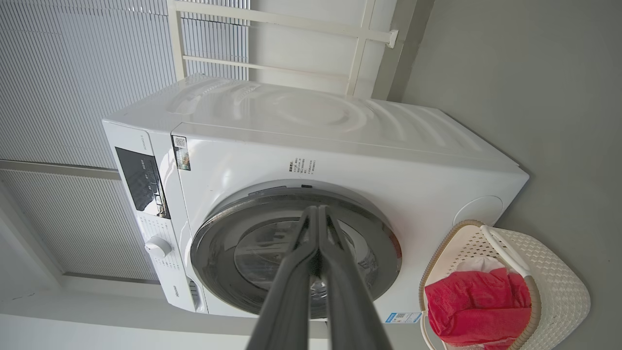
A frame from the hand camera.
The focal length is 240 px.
<question>Give the depth of the machine at (340, 146) relative to the camera. (Unit: meters) No need to be exact. Format: JSON</question>
<answer>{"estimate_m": 0.46}</answer>
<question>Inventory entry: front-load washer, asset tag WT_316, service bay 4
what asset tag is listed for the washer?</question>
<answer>WT_316</answer>
<question>In this picture, how far from the camera is the surface at (521, 319) in meters? No need to be exact. Format: JSON</question>
<answer>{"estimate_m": 0.43}</answer>
<question>which is nearer, the surface at (519, 146) or the surface at (428, 56)
Format: JSON</question>
<answer>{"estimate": "surface at (519, 146)"}</answer>
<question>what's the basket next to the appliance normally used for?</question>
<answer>It's normally used for holding and carrying laundry.</answer>
<question>What's the z-distance of the surface at (516, 300) from the camera in meters? No need to be exact. Format: JSON</question>
<answer>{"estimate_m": 0.46}</answer>
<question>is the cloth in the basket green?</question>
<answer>no, it's red</answer>
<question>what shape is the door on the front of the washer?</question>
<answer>round</answer>
